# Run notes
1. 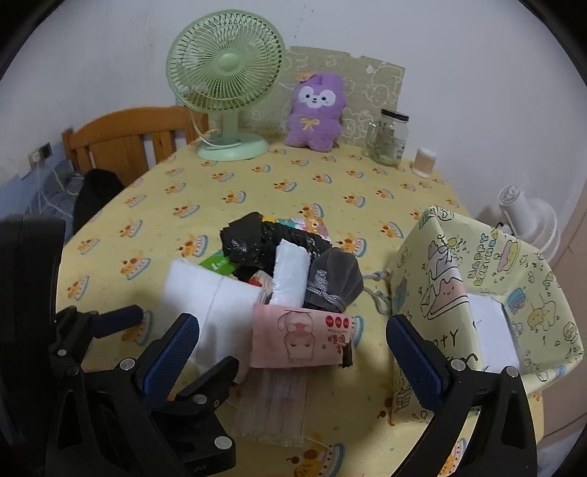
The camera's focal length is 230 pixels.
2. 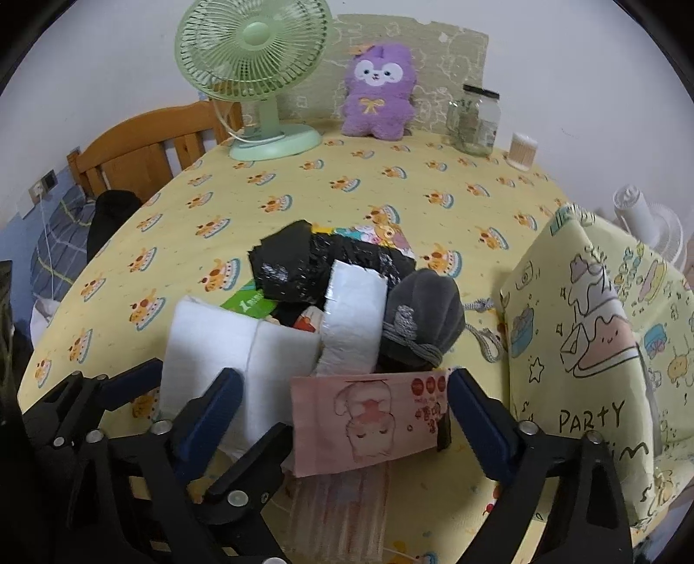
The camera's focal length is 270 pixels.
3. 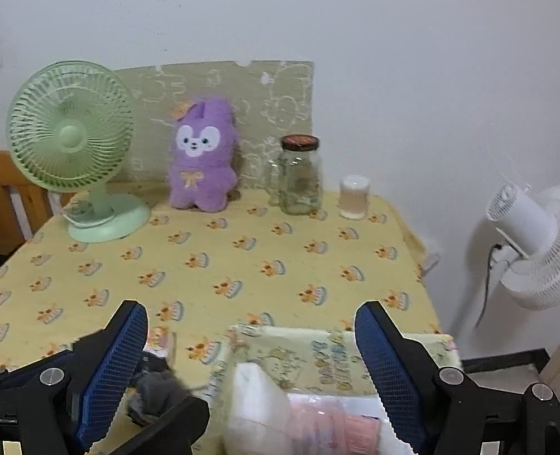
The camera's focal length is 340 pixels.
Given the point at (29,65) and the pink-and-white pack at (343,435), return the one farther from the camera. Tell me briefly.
The farther one is the point at (29,65).
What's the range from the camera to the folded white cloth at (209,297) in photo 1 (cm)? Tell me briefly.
Roughly 14.6 centimetres from the viewpoint.
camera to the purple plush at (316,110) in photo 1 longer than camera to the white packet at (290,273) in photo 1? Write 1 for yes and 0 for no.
1
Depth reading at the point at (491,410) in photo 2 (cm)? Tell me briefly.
I'd say 7.3 centimetres.
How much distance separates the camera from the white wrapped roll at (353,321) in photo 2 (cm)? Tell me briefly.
12.0 centimetres.
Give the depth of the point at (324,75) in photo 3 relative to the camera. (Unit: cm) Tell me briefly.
63.4 centimetres.
